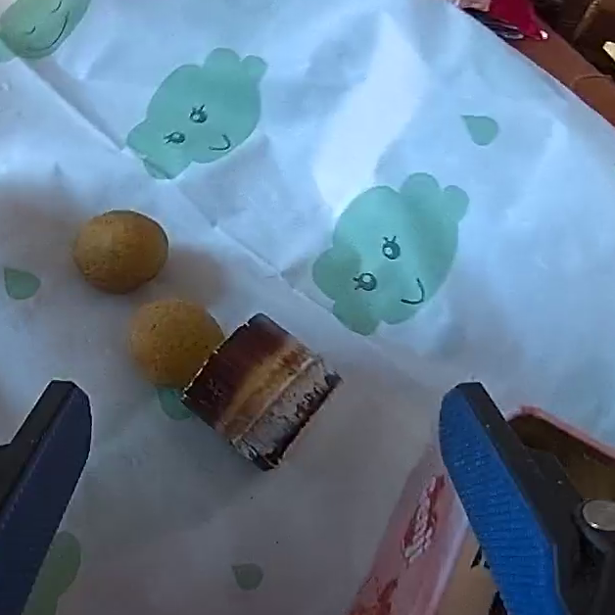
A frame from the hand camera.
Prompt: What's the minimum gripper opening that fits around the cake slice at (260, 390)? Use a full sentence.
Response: From the image, the width of the cake slice at (260, 390) is estimated at 3 cm.

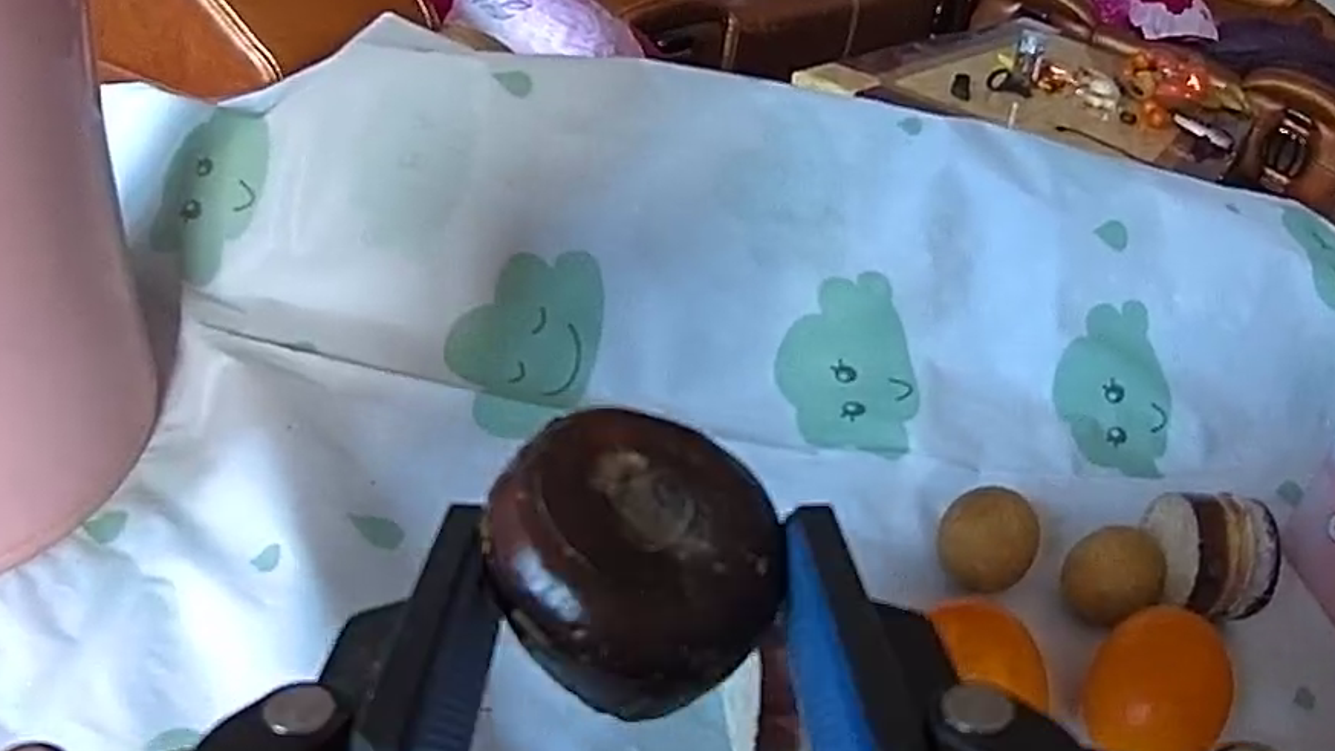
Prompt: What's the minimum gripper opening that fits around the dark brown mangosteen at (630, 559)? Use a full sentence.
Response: From the image, the width of the dark brown mangosteen at (630, 559) is estimated at 4 cm.

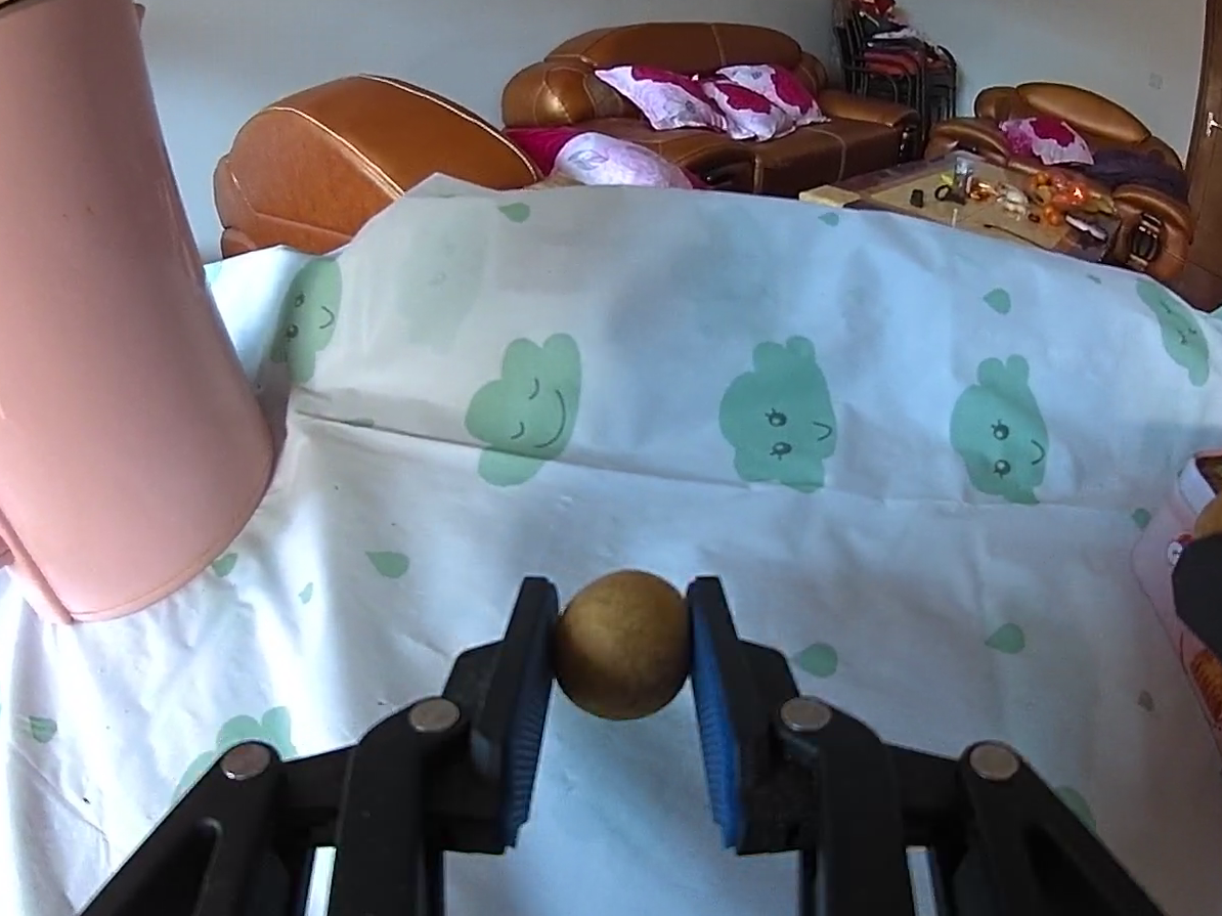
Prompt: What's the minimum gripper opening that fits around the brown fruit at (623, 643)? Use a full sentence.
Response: From the image, the width of the brown fruit at (623, 643) is estimated at 2 cm.

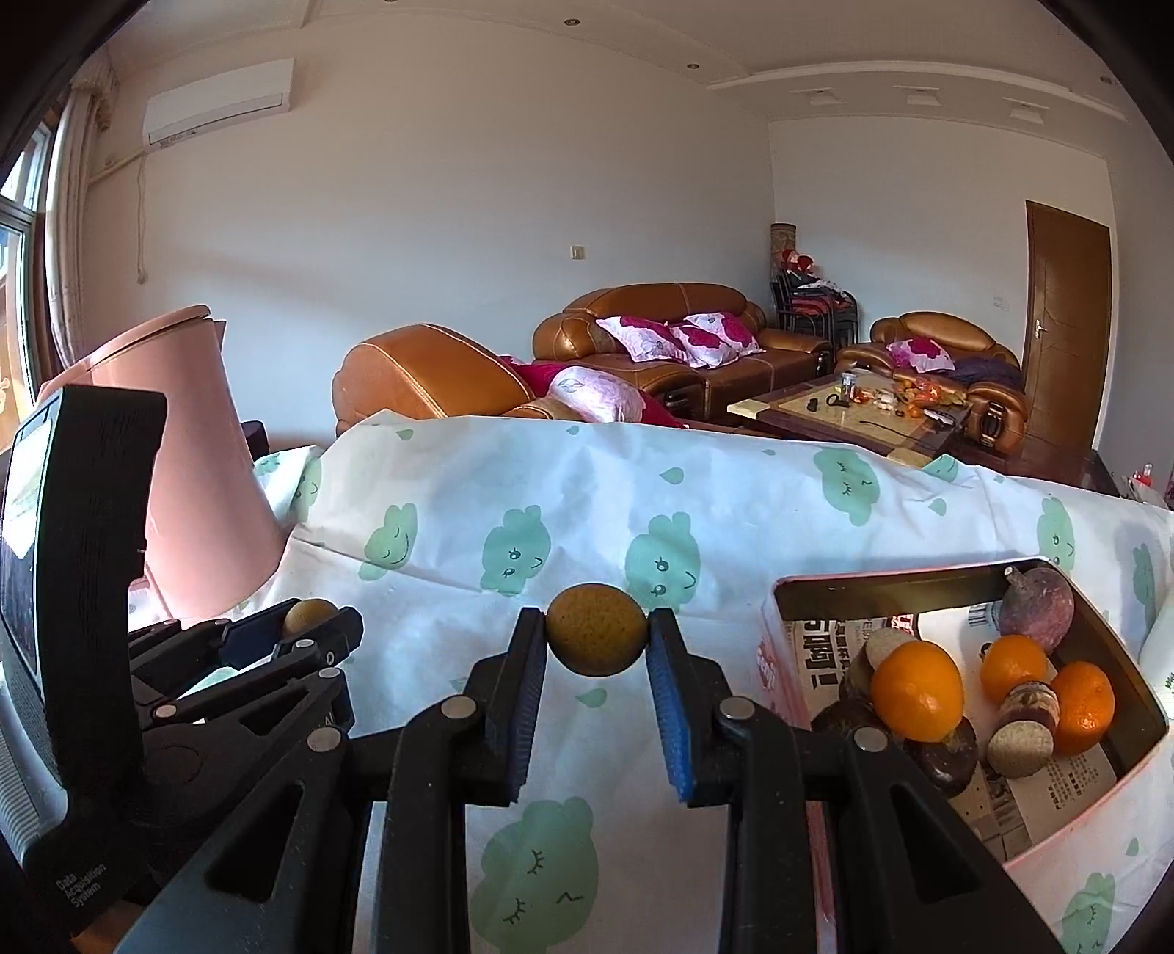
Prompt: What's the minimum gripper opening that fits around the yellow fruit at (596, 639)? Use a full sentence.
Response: From the image, the width of the yellow fruit at (596, 639) is estimated at 3 cm.

